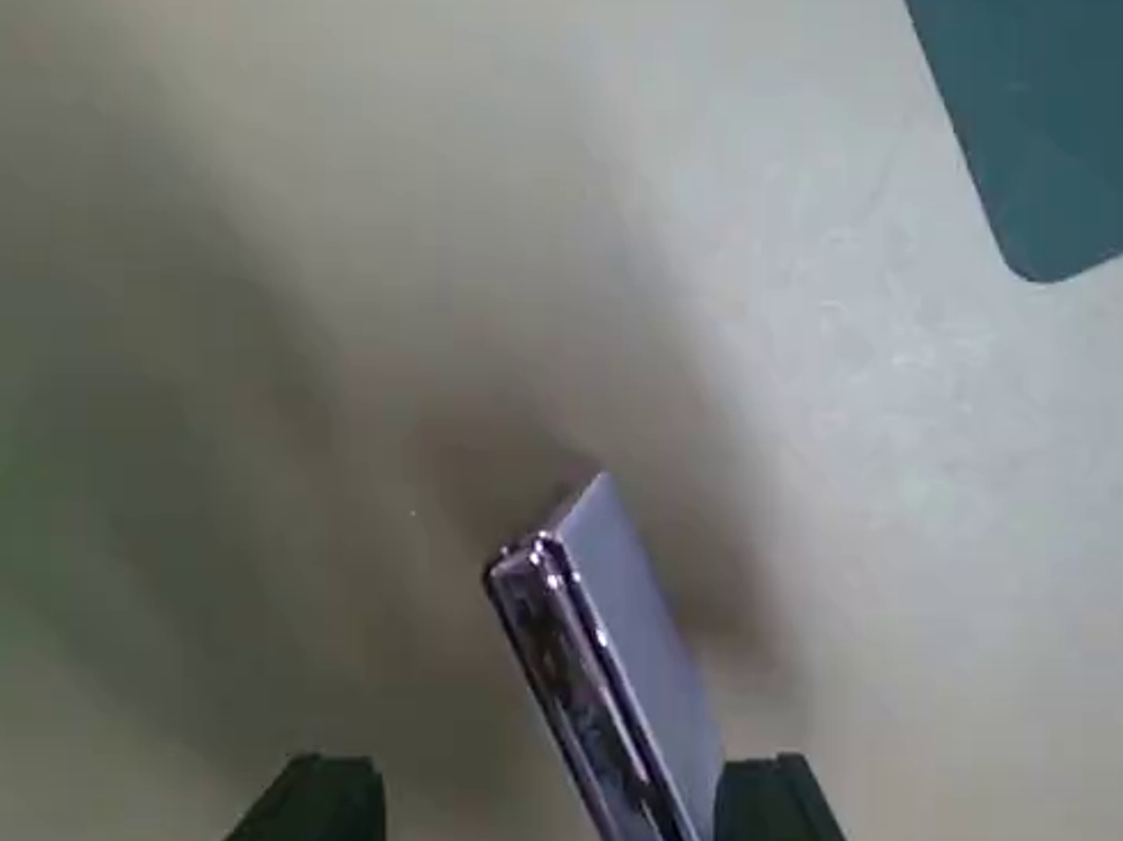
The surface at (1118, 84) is 0.0 centimetres above the tabletop.
